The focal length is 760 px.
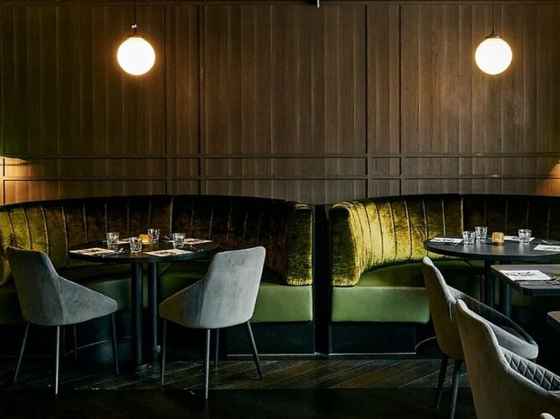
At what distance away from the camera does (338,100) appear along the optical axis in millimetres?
6811

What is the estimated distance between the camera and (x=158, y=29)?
6.84 m

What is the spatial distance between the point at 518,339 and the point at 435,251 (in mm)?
1601

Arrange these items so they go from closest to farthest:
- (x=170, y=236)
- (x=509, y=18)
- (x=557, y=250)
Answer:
1. (x=557, y=250)
2. (x=170, y=236)
3. (x=509, y=18)

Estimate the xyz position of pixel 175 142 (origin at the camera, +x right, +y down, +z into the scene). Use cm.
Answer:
(-94, -60, 689)

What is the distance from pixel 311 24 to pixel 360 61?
55cm

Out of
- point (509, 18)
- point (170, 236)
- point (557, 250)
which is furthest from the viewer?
point (509, 18)

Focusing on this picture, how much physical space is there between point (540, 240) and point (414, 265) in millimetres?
1086

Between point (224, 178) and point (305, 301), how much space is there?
6.64 ft

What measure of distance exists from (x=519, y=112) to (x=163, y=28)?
10.8 feet

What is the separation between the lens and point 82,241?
6.07 m

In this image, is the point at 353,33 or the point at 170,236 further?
the point at 353,33

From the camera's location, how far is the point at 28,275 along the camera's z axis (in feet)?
14.5

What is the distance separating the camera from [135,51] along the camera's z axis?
19.6ft

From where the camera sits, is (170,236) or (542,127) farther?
(542,127)

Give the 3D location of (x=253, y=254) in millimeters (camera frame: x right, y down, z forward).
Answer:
(-149, 258, 4360)

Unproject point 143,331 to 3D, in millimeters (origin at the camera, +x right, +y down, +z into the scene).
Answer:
(-1003, 902, 5632)

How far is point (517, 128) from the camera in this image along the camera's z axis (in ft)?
22.2

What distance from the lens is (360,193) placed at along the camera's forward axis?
6.82 meters

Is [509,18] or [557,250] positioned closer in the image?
[557,250]

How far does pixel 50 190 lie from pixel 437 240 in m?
3.67

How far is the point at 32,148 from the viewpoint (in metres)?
6.91

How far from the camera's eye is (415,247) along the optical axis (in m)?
6.11
